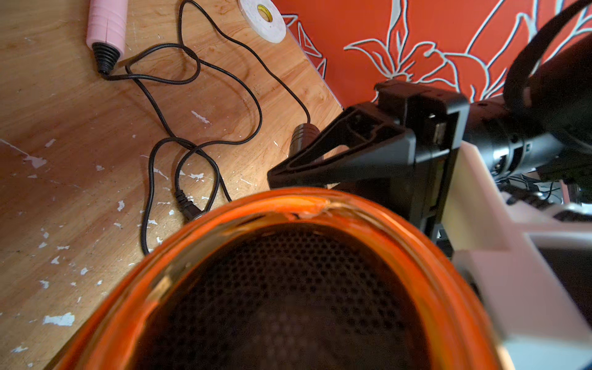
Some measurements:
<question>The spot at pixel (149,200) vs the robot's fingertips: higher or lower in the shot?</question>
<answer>higher</answer>
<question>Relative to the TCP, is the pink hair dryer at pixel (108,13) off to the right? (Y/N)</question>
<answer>N</answer>
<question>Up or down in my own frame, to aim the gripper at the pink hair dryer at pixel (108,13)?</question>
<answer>up</answer>
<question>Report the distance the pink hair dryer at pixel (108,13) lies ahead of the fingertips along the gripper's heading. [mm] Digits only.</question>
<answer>243</answer>
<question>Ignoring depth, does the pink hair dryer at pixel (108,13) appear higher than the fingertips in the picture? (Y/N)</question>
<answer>Y</answer>
